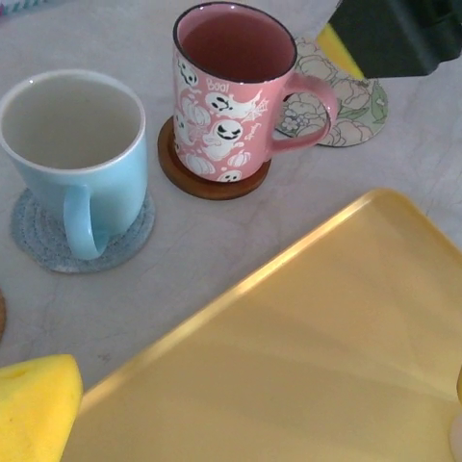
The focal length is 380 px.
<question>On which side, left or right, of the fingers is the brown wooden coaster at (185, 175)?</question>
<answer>left</answer>
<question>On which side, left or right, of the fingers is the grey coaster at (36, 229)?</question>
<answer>left</answer>
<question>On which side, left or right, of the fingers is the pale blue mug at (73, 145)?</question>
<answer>left</answer>
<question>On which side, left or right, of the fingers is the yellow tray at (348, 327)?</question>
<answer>right</answer>
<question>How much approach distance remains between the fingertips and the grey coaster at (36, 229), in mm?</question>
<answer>about 197 mm</answer>
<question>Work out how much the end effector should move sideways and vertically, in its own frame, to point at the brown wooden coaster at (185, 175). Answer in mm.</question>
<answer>left: 72 mm, down: 30 mm</answer>
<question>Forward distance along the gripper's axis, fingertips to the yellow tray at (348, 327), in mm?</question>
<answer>about 176 mm</answer>
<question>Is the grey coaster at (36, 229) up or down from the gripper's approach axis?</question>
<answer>down</answer>
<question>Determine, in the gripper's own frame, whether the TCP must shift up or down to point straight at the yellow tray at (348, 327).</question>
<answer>down</answer>
